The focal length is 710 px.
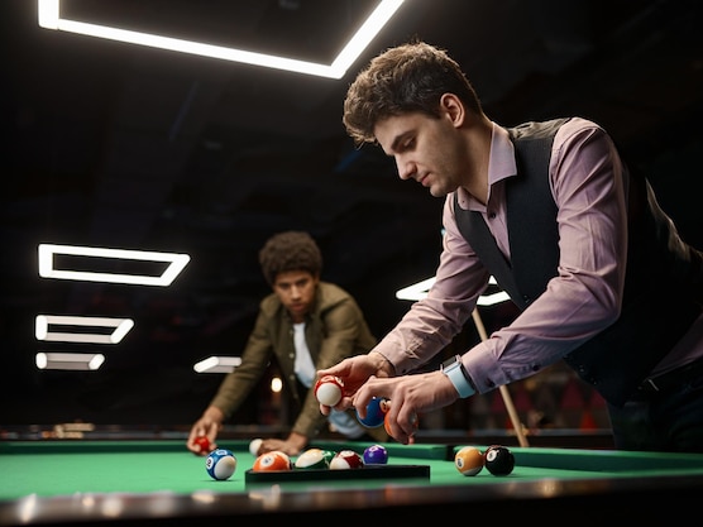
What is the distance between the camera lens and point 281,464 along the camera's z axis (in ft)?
5.05

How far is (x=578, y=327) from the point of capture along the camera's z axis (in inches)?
54.3

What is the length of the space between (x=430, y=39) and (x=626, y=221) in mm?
3651

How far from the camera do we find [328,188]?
6.93 meters

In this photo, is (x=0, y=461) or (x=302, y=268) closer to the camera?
(x=0, y=461)

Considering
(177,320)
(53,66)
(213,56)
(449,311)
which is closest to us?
(449,311)

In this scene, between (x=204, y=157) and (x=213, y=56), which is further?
(x=204, y=157)

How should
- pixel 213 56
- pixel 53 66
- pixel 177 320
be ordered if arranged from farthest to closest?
pixel 177 320 > pixel 53 66 > pixel 213 56

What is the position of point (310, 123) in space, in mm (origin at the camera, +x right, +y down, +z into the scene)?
(-325, -1109, 5622)

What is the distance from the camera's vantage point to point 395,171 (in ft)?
21.9

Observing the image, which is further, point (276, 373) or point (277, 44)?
point (276, 373)

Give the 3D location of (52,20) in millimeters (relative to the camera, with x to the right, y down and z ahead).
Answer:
(-1106, -898, 2631)

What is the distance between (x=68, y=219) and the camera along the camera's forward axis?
27.3ft

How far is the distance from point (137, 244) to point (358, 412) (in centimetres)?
701

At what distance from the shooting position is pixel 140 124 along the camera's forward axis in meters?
5.38

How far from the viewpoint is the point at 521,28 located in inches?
174

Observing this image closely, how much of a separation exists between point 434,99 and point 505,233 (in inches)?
14.6

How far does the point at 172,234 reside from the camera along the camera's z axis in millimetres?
8777

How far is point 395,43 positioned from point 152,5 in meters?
1.48

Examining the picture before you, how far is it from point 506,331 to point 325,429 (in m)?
3.00

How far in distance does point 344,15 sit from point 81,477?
265 cm

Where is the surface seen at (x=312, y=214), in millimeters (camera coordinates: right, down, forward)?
(-431, -551, 7950)

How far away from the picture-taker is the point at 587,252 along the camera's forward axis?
139 centimetres
